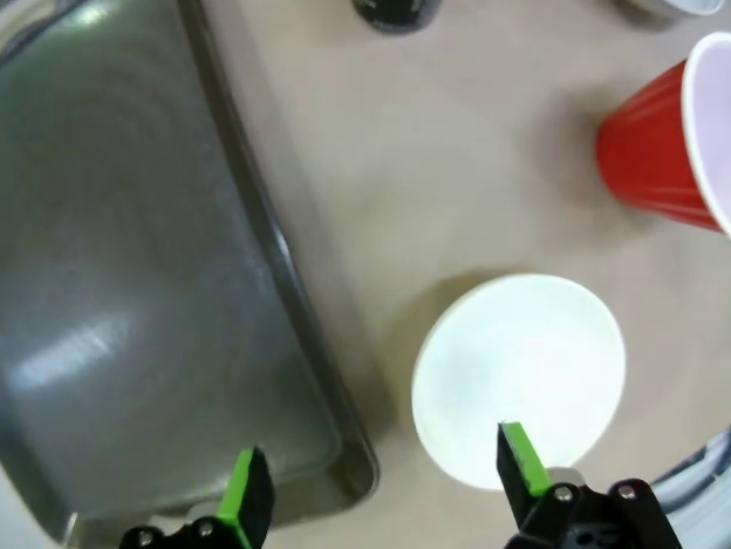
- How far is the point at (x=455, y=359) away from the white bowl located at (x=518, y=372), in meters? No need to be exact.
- 0.04 meters.
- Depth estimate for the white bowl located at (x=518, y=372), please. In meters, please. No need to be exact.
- 0.23 meters.
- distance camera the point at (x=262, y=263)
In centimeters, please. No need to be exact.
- 22 centimeters.
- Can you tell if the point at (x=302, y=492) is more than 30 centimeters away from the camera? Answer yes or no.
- No.
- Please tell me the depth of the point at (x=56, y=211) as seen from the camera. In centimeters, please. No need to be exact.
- 19 centimeters.
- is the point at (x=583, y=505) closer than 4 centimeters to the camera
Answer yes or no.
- No.
